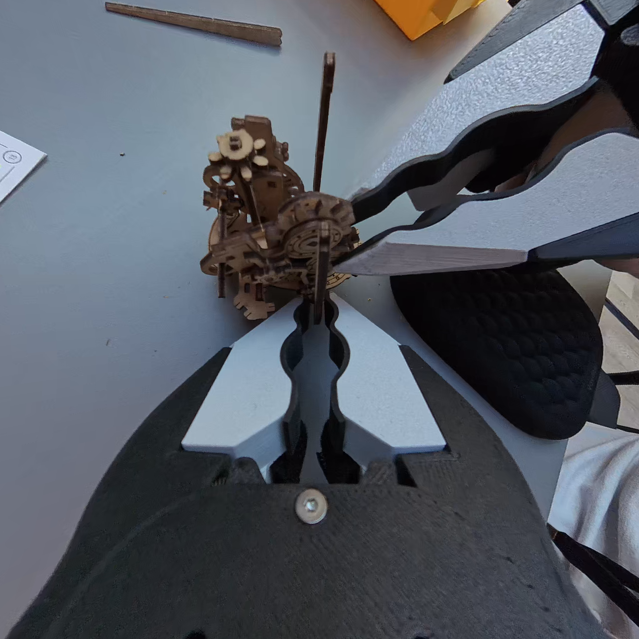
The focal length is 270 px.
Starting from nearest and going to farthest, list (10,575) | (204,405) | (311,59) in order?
1. (204,405)
2. (10,575)
3. (311,59)

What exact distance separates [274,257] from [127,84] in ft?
0.511

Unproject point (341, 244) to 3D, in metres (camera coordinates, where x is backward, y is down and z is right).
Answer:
(-0.101, -0.028, 0.008)

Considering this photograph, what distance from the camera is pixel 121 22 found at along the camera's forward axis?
0.517 ft

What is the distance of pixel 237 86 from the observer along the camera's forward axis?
0.573 feet

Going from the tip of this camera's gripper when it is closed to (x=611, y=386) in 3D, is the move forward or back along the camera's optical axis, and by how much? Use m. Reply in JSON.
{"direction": "forward", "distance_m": 0.270}

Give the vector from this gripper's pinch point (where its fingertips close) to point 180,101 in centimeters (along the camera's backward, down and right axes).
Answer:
(-0.6, -11.5, -8.2)

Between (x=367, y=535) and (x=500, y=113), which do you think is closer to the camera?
(x=367, y=535)

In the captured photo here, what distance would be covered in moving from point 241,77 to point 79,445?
0.227m

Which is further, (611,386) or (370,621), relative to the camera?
(611,386)

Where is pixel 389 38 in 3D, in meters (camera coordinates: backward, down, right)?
(-0.241, -0.252, 0.063)

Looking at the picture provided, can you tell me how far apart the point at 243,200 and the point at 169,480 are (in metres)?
0.087

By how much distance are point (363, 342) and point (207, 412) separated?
55mm

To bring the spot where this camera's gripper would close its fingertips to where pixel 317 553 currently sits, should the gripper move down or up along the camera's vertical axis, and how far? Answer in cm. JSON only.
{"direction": "down", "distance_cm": 5.3}

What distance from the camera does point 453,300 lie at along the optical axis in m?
0.170

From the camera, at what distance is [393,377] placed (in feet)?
0.270

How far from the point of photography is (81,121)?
5.42 inches

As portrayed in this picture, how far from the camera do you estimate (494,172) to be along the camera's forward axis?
0.118m

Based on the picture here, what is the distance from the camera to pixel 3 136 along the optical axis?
0.124 m

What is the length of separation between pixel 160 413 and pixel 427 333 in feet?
0.494

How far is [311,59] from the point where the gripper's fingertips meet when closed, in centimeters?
18.9

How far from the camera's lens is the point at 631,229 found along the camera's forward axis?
0.252ft

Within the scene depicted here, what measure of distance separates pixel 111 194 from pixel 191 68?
0.332 feet

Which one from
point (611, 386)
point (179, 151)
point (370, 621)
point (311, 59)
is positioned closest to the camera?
point (370, 621)

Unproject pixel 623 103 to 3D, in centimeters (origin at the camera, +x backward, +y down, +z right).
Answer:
(-8.9, -7.2, 10.1)

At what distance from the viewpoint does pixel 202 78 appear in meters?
0.168

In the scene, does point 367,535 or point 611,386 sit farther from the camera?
point 611,386
